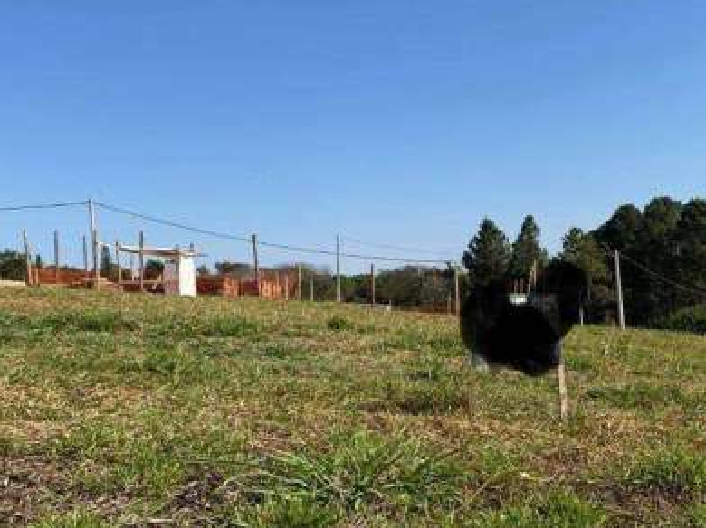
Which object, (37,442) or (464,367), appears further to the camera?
(464,367)

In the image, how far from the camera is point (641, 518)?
335 centimetres

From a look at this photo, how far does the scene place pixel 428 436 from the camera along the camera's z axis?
15.3ft

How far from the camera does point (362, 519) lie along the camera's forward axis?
3377mm

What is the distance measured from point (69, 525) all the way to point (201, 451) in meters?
1.00

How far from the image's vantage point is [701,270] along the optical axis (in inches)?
2856

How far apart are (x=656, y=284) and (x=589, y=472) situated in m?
75.6

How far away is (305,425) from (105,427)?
3.50 ft

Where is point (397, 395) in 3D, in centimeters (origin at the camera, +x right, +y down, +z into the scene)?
(31, 91, 581)

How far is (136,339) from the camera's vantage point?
8.82m

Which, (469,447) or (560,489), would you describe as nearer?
(560,489)

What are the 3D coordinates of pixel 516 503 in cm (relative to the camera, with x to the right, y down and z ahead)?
(70, 103, 352)

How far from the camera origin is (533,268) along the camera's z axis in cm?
524

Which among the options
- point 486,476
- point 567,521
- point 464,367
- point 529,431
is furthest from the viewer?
point 464,367

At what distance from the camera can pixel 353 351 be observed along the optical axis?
8728 millimetres

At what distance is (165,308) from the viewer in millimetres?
13633

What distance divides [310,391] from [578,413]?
1855 mm

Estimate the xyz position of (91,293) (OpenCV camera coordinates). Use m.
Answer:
(-5.14, 0.62, 17.35)

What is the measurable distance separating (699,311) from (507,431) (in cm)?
6668

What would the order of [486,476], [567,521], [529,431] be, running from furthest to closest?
[529,431] > [486,476] > [567,521]

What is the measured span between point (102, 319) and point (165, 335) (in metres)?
1.48

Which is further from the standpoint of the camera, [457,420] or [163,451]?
[457,420]

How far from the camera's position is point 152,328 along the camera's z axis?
9.76m
